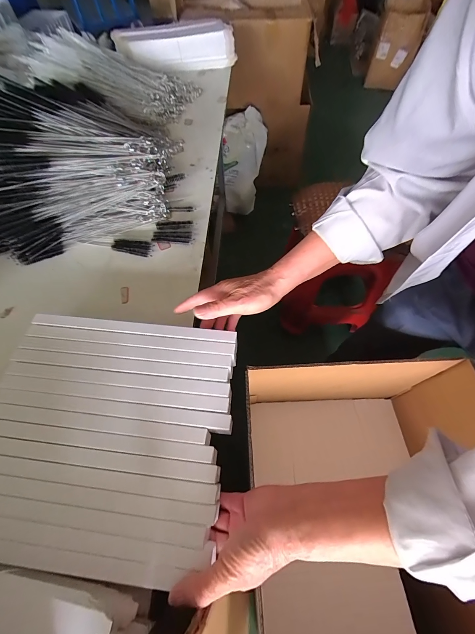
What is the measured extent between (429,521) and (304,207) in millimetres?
825

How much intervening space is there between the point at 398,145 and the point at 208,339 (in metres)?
0.308

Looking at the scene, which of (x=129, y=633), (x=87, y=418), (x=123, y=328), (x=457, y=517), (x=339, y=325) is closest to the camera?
(x=457, y=517)

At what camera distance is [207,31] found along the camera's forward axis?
34.22 inches

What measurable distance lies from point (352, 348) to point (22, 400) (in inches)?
27.53

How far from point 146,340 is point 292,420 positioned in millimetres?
514

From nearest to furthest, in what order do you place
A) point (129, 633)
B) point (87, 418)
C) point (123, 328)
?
point (129, 633)
point (87, 418)
point (123, 328)

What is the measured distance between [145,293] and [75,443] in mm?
263

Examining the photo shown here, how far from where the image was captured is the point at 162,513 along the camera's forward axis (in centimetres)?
29.1

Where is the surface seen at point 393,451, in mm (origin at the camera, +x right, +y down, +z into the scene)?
(394, 341, 680)

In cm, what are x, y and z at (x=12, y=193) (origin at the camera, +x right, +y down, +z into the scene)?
(-40.9, -22.4, 48.9)

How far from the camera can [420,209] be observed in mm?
323

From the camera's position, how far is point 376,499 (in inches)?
9.58

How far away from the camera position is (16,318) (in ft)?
1.548

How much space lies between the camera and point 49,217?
0.513 m

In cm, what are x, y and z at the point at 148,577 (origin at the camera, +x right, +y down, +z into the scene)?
(-8.7, 25.5, 26.4)

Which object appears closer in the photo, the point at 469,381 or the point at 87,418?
the point at 87,418

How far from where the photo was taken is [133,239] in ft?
1.815

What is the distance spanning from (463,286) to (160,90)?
2.813ft

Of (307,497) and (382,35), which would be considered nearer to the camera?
(307,497)

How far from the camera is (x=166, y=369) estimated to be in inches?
14.49

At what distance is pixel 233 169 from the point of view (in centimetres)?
132.8

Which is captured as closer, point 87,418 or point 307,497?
point 307,497
